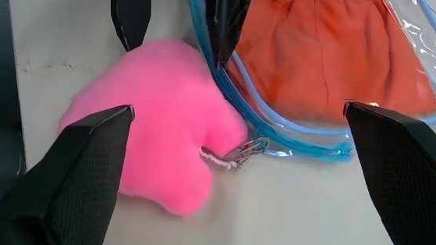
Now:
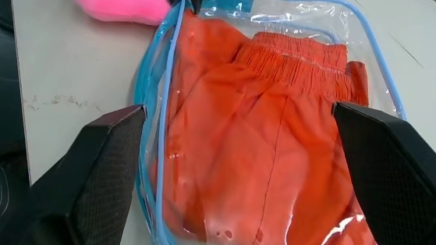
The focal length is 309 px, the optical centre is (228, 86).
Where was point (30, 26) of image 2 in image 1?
out of view
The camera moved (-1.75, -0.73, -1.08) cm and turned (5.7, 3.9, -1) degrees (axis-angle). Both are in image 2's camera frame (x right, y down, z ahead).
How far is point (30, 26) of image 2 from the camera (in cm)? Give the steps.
Match in image 1: out of view, so can't triangulate
Estimated depth: about 25.4 cm
